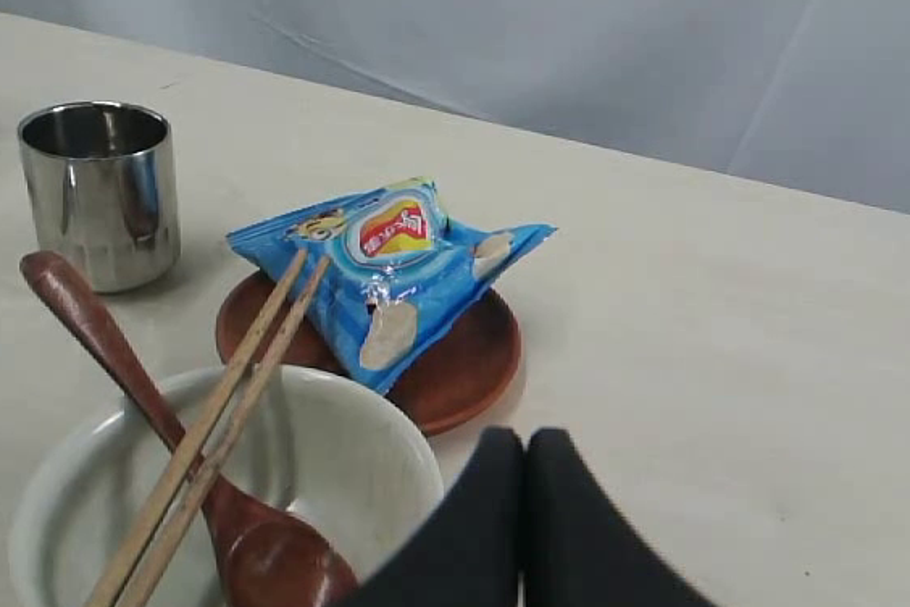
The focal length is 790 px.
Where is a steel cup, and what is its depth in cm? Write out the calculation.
Location: (100, 194)
Opposite edges: (91, 102), (110, 293)
Apparent size = √((110 - 91)² + (293 - 102)²) = 192 px
Physical size ≈ 9.8 cm
Distance = focal length · physical size / apparent size = 790 · 9.8 / 192 = 40.3 cm
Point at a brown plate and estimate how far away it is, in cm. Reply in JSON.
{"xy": [449, 354], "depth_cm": 40.9}
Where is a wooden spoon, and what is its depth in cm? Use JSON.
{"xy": [168, 433], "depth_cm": 26.6}
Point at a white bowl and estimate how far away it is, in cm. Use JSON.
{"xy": [336, 465], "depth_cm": 31.7}
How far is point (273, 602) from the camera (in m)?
0.263
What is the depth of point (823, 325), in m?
0.506
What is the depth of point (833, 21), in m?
0.791
